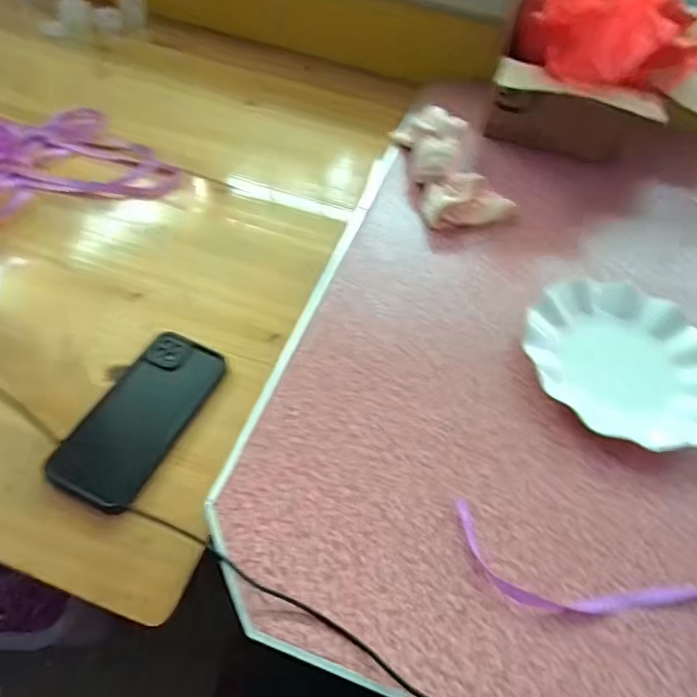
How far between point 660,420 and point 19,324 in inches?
23.44

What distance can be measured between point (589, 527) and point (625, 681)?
0.10m

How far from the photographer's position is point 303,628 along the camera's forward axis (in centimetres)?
33.8

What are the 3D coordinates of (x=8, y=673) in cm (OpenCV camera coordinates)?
(-59.2, 56.6, 87.8)

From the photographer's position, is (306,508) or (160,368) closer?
(306,508)

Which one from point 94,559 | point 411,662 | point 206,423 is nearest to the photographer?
point 411,662

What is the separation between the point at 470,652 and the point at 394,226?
421 mm

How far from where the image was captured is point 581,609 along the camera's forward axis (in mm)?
356

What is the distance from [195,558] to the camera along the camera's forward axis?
38.4 cm

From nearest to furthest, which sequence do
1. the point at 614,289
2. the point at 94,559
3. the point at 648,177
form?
the point at 94,559, the point at 614,289, the point at 648,177

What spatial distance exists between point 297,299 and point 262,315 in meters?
0.04

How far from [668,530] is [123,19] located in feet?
3.35

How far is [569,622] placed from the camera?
0.35 meters

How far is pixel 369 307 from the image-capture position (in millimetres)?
506

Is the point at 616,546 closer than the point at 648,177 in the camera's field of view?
Yes

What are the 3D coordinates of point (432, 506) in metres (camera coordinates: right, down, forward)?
(0.066, 0.123, 0.394)

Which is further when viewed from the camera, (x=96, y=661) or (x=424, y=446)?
(x=96, y=661)

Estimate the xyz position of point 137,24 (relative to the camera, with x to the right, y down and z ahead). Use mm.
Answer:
(-352, -542, 842)

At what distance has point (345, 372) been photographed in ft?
1.52

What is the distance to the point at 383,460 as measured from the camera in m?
0.42

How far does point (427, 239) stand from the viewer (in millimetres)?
581

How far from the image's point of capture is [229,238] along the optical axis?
1.926ft

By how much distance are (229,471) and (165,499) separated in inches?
2.39
